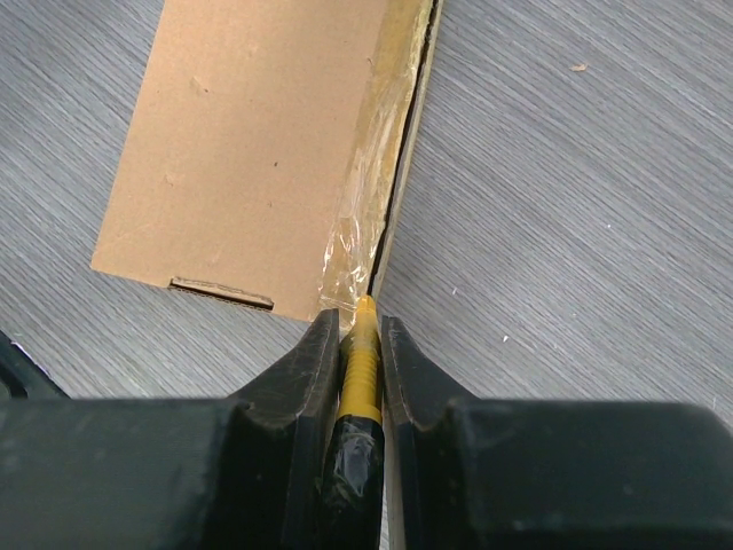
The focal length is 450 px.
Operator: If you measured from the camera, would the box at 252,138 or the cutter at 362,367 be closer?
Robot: cutter
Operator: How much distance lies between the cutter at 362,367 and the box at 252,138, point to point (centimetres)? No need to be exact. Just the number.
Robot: 14
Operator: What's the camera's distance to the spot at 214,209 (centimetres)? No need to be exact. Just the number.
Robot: 21
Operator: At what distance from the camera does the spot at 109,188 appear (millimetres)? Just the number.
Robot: 244
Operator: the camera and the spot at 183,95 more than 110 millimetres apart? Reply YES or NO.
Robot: YES
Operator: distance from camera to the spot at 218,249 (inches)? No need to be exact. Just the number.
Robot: 8
